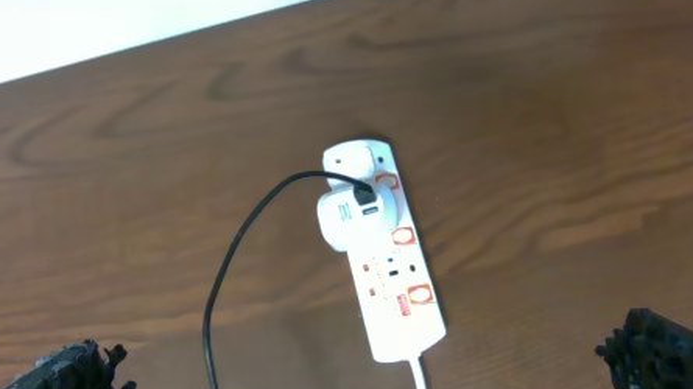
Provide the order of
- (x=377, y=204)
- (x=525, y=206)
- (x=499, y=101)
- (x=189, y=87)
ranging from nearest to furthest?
(x=377, y=204) < (x=525, y=206) < (x=499, y=101) < (x=189, y=87)

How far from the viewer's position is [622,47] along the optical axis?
0.53 metres

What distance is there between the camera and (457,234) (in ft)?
1.59

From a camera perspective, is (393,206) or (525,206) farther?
(525,206)

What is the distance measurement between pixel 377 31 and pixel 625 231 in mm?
332

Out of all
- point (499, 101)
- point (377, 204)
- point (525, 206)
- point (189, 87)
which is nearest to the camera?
point (377, 204)

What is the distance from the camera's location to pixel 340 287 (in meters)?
0.48

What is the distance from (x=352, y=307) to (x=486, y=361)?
4.99 inches

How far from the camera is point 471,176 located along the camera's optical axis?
1.651 ft

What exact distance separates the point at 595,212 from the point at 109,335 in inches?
18.89

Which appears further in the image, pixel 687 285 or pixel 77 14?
pixel 77 14

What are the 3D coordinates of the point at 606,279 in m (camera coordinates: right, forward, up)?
(0.234, 0.454, -0.076)

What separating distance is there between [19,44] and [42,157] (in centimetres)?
13.3

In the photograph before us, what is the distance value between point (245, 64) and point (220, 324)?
292mm

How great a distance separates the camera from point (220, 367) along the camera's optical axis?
1.529 feet

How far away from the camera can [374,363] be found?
451 mm

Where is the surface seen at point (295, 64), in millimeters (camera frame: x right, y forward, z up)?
(-59, 575, 149)

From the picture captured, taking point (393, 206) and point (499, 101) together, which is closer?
point (393, 206)

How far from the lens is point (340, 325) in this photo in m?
0.47

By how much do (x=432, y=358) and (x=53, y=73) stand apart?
54.8 centimetres

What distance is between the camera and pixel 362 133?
53.4cm

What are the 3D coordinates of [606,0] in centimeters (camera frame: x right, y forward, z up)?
(29.0, 55.7, 21.6)

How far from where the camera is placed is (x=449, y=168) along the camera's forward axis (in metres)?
0.51
